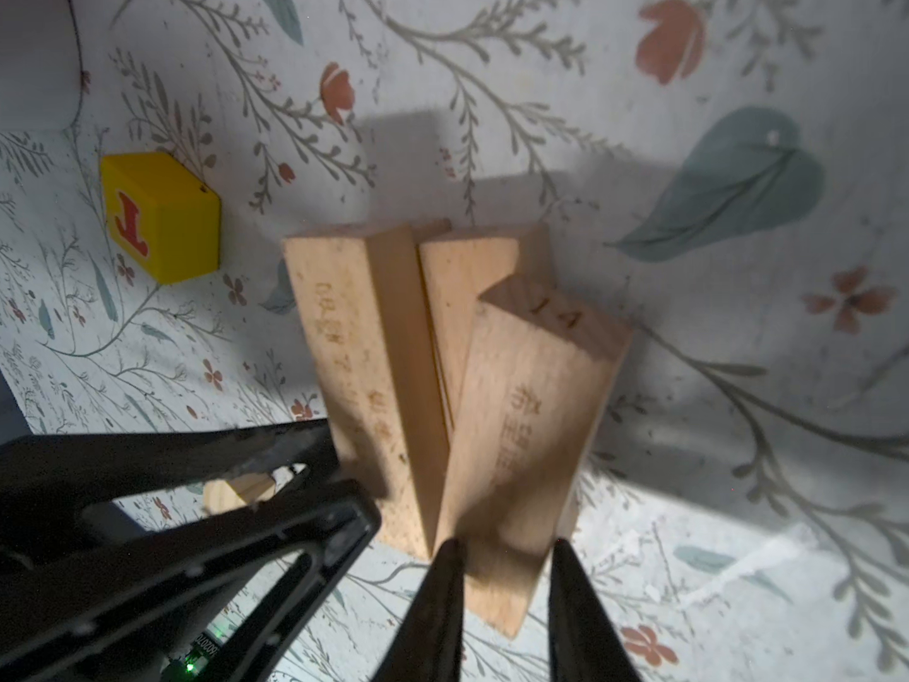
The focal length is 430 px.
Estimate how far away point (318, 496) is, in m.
0.091
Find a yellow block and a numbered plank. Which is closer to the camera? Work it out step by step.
Yellow block: at (163, 209), depth ≈ 12.9 cm
Numbered plank: at (546, 348), depth ≈ 6.7 cm
Compare the depths: 6.7 < 12.9
Answer: numbered plank
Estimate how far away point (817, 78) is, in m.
0.063
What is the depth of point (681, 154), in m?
0.075
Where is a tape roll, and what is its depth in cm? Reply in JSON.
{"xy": [20, 88], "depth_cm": 14.5}
